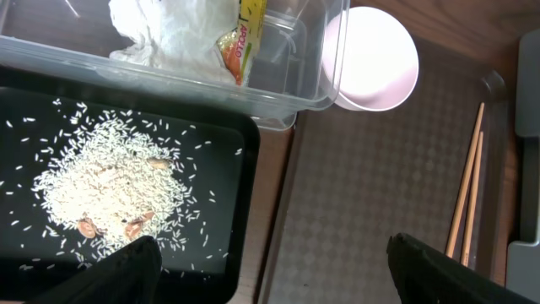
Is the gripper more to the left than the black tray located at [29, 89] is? no
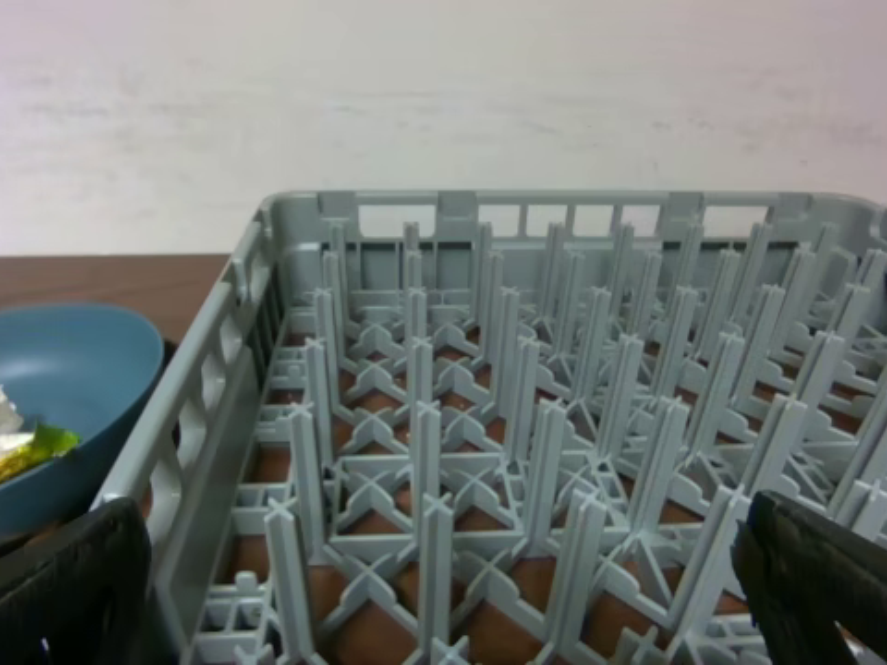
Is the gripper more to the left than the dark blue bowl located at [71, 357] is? no
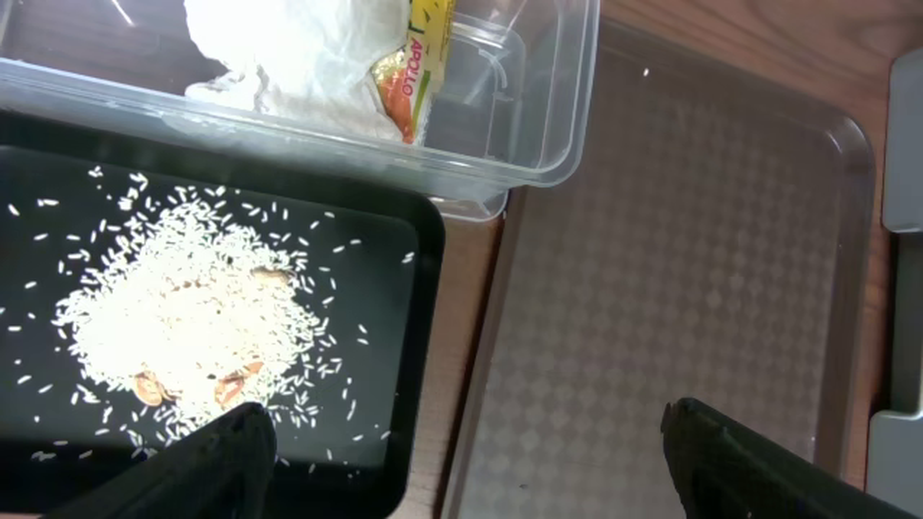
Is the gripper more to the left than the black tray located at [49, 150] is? no
